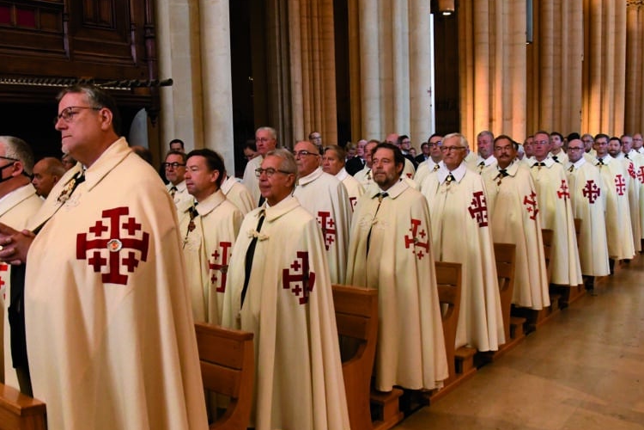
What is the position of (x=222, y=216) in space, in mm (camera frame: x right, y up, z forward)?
(-720, -10, 4855)

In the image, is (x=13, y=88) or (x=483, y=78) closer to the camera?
(x=13, y=88)

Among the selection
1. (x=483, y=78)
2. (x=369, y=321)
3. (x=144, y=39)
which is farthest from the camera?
(x=483, y=78)

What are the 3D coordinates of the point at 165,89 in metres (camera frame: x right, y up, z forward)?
(-1.96, 1.57, 8.43)

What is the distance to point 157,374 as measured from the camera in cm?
259

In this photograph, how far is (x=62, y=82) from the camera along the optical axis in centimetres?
716

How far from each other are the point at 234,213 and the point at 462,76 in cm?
1365

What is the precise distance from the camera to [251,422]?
415 cm

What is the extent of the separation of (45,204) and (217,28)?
6.16 meters

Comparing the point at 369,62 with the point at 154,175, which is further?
the point at 369,62

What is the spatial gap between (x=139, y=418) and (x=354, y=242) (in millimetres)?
3144

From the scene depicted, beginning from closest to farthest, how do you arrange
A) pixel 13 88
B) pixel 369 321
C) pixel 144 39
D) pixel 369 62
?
1. pixel 369 321
2. pixel 13 88
3. pixel 144 39
4. pixel 369 62

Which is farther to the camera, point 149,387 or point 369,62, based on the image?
point 369,62

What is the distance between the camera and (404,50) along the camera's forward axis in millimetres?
13051

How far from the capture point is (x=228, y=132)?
8.81m

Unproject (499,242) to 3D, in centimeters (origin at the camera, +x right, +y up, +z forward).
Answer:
(185, -30, 710)

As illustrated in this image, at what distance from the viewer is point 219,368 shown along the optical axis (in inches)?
140

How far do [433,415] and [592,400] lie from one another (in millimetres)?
1296

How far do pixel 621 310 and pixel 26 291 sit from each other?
24.6ft

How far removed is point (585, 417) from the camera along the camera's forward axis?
16.2 feet

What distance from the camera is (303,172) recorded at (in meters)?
6.54

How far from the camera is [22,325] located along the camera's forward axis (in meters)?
2.81

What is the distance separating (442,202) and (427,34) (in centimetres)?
768
